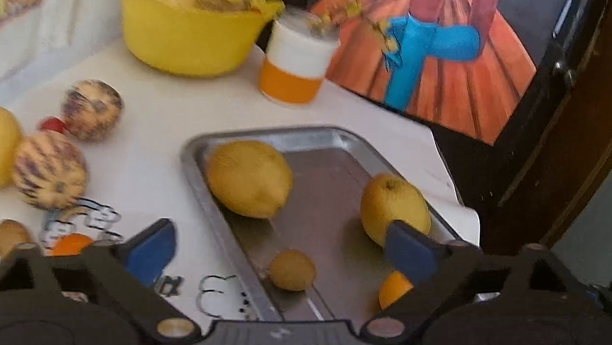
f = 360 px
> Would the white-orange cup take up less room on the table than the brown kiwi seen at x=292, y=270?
no
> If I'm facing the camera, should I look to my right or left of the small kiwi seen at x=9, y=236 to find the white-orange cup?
left
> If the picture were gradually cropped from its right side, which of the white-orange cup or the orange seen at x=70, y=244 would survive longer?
the orange
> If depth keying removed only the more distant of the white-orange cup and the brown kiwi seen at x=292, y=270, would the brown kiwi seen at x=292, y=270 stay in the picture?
yes
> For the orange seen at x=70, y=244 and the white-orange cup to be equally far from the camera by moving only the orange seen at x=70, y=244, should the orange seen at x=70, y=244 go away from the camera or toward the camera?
away from the camera
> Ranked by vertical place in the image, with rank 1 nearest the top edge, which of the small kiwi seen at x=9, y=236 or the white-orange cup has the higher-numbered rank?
the small kiwi
